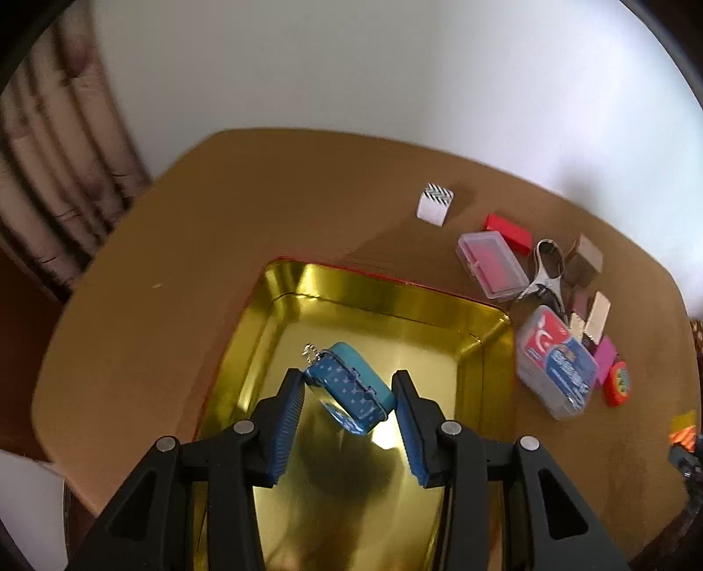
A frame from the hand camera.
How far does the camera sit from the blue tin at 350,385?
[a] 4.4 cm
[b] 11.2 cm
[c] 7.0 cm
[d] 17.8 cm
[b]
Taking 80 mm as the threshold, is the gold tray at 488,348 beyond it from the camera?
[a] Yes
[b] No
[a]
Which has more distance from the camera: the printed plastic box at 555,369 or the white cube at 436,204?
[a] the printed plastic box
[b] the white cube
[b]
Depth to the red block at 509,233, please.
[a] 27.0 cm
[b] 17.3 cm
[a]
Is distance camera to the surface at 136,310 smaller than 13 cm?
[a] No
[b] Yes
[a]
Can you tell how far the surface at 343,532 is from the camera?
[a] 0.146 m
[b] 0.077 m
[a]
